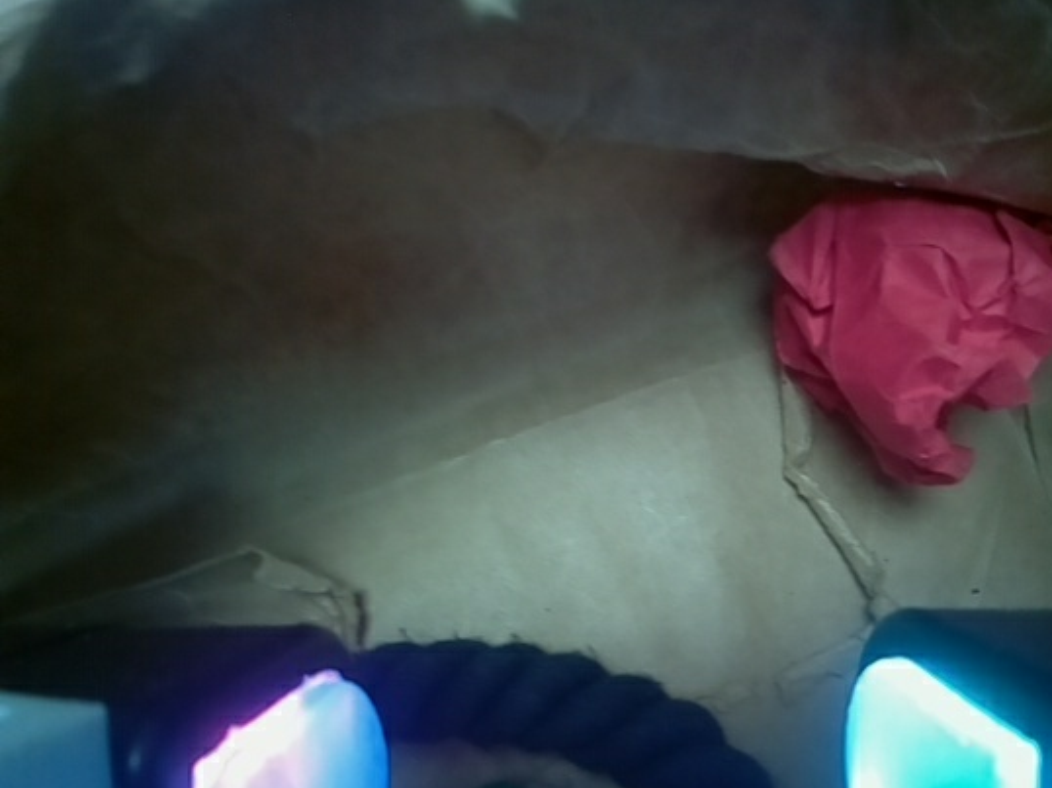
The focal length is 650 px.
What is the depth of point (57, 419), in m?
0.10
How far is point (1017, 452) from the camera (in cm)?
14.0
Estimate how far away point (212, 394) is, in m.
0.12
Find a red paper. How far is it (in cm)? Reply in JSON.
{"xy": [920, 307], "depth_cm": 9.8}
